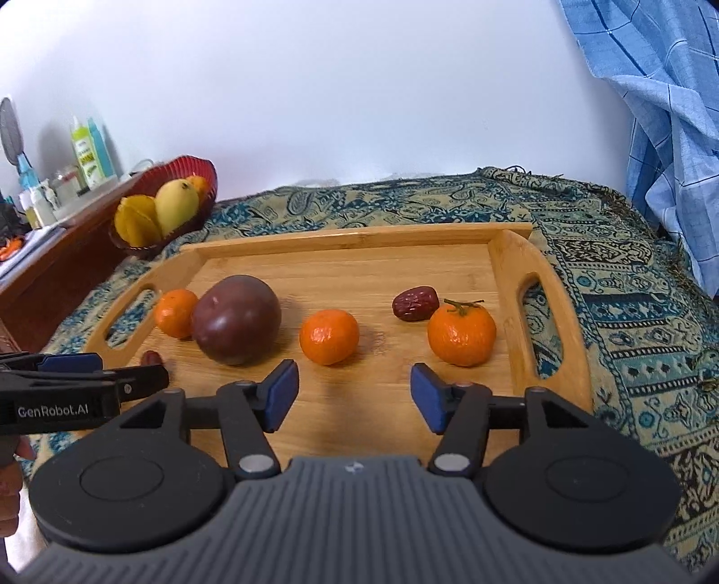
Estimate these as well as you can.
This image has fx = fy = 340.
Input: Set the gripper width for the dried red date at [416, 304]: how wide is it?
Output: About 2.2 centimeters, judging by the image.
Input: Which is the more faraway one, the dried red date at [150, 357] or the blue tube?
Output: That would be the blue tube.
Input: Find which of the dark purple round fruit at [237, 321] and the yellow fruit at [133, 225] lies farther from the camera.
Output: That would be the yellow fruit.
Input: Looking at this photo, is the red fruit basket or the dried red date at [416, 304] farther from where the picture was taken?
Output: That's the red fruit basket.
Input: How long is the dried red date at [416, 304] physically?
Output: 3.1 centimeters end to end.
